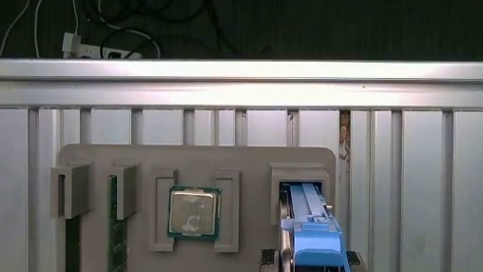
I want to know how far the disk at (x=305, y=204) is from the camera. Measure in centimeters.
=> Roughly 19.1 cm.
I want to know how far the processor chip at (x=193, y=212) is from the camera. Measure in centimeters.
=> Roughly 26.8 cm.
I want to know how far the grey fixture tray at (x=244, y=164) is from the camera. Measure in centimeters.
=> Roughly 27.9 cm.
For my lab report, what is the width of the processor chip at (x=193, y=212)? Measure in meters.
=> Roughly 0.036 m.
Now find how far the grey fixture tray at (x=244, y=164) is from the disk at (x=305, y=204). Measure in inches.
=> Roughly 3.8 in.
